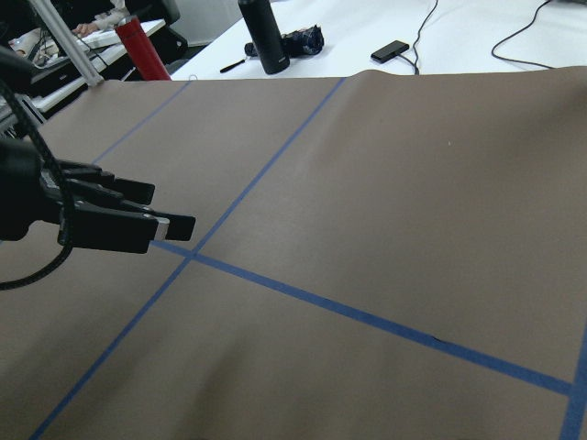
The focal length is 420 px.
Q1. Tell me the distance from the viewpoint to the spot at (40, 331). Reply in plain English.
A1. It's roughly 0.515 metres from the lens.

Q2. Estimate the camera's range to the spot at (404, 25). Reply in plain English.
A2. That's 1.015 metres.

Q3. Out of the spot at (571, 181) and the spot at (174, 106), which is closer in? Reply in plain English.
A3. I'd say the spot at (571, 181).

